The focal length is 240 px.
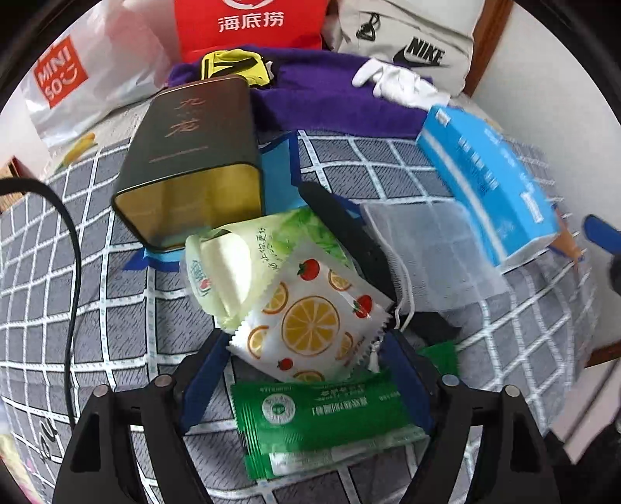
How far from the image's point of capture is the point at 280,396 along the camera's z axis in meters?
0.106

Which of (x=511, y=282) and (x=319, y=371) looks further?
(x=511, y=282)

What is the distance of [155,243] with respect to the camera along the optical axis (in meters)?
0.128

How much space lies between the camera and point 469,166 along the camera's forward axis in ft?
0.499

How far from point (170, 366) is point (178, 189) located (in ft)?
0.297

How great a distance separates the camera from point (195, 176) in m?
0.092

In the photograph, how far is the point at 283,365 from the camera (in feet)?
0.349

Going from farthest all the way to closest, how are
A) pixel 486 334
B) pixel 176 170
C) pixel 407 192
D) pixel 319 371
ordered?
1. pixel 407 192
2. pixel 486 334
3. pixel 319 371
4. pixel 176 170

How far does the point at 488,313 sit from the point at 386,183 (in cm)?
12.9

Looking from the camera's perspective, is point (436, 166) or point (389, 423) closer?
point (389, 423)

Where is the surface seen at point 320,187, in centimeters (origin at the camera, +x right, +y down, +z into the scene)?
(0.8, -4.9, 13.8)

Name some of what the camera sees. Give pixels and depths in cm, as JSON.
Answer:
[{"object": "dark tin", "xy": [193, 163], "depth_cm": 9.0}, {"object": "green sachet", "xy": [322, 419], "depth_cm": 10.3}, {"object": "pale green wipes pack", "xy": [232, 271], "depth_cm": 10.6}, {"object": "fruit-print packet", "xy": [311, 318], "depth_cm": 10.9}]

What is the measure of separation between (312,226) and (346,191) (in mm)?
59

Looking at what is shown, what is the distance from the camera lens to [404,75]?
21.4 cm

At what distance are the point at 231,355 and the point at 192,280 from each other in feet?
0.141

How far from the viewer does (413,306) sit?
0.410 ft

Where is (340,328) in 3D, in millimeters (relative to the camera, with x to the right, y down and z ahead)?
(16, 28, 112)

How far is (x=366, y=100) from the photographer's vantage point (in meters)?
0.173
